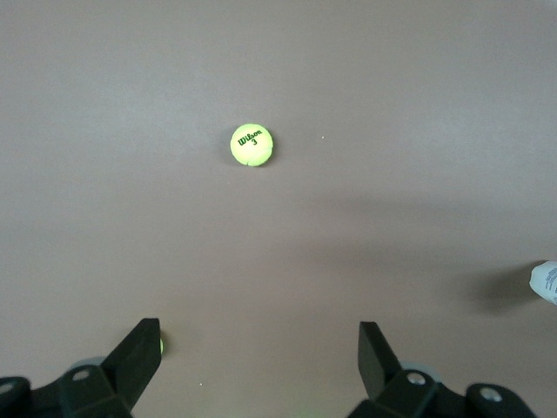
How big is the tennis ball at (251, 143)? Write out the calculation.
Physical size ≈ 6.6 cm
Endpoints: (251, 124), (251, 165)
Size in the image = 165 - 124 = 41 px
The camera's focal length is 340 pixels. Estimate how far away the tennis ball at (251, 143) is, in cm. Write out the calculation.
Distance = focal length * physical size / size in the image = 340 * 6.6 / 41 = 54.7 cm
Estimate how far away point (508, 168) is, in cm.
60.2
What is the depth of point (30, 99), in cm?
57.1
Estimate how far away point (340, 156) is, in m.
0.594
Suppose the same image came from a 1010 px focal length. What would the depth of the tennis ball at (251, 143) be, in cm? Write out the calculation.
Distance = focal length * physical size / size in the image = 1010 * 6.6 / 41 = 162.6 cm
